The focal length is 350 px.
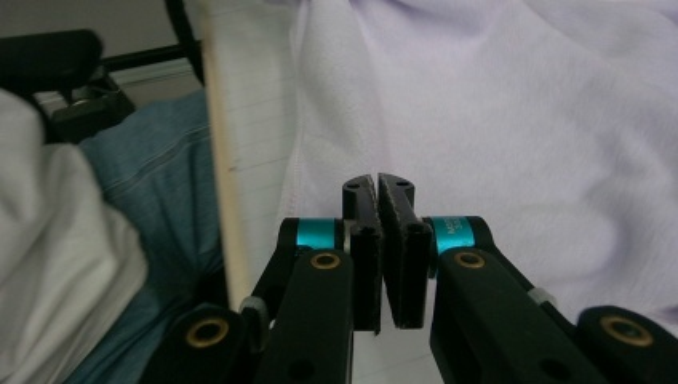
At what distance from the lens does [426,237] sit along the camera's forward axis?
0.079 m

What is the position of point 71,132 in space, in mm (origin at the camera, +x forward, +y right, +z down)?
(971, -753, -168)

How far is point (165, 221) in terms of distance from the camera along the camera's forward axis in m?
0.350

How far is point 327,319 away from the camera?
56mm

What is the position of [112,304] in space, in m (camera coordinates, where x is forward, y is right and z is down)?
(0.268, -0.175, 0.088)

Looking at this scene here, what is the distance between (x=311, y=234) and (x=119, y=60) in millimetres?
1518

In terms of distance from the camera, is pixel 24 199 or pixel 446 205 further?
pixel 24 199

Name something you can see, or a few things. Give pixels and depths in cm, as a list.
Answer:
- towel [520, 120]: 23.1 cm

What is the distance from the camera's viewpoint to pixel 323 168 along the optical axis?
0.591ft

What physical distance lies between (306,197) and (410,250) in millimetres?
105

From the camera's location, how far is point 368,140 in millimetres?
180

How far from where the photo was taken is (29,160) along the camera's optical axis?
25.4 cm

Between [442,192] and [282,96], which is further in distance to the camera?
[282,96]

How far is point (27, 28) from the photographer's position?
1.327m

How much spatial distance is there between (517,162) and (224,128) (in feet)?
0.648

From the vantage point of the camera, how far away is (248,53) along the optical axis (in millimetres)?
297

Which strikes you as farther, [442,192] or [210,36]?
[210,36]

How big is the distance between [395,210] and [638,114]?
22.7cm
